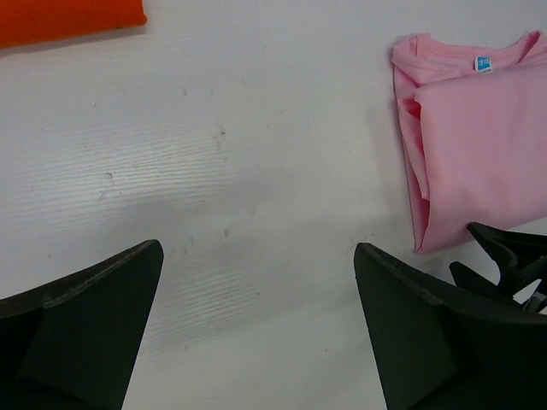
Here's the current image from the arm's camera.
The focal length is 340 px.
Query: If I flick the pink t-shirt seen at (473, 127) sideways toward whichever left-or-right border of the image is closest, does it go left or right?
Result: Right.
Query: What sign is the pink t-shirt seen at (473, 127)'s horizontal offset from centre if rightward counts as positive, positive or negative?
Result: Positive.
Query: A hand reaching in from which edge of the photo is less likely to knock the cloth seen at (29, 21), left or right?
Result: Right.
